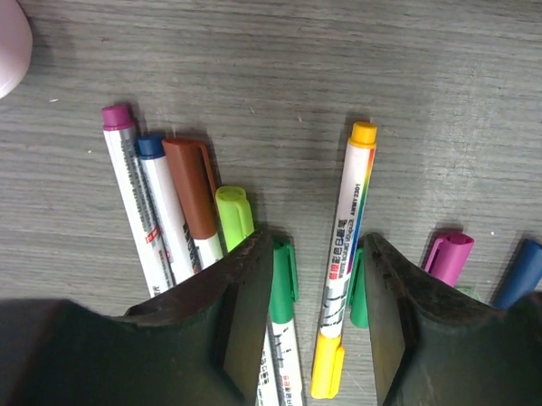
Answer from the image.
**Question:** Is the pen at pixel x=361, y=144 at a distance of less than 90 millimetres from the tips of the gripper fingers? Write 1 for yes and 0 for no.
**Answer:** 1

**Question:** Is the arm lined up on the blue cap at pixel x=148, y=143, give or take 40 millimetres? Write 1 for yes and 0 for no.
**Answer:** 0

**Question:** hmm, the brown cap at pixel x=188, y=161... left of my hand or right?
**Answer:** left

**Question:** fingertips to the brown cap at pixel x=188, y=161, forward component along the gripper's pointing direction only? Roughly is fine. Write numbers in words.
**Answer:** nineteen millimetres

